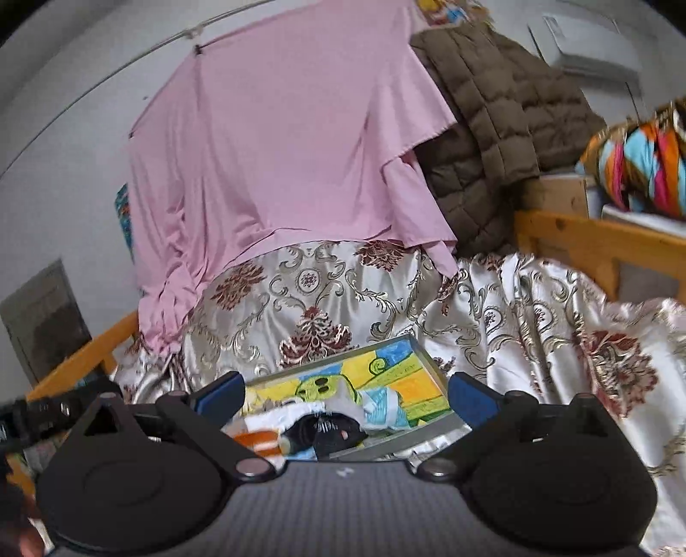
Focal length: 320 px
### distance from camera to the spot at pixel <152, 300>? Measure in millimetres. Roughly is fine.
889 millimeters

### Depth to the spot at pixel <364, 277>, please. Measure in millimetres. Roughly is fine.
697 millimeters

### Please compare the spot at pixel <257, 106> and the spot at pixel <489, 191> and say which is nearer to the camera.
the spot at pixel <489, 191>

### Please report the distance between the lens and the spot at pixel <445, 344>. Measure in millimetres. Roughly is fine.
567 millimeters

### Looking at this photo, what's the depth of the spot at pixel <475, 74>? Measure in millimetres. Roughly is fine.
556 millimeters

### Estimate depth: the spot at pixel <272, 368>. Measure in millimetres. Roughly is fine.
620 millimeters

### Could you work out the distance between the spot at pixel <475, 74> and the spot at pixel <257, 106>? Measure in millimetres. Roughly is fine.
760 millimeters

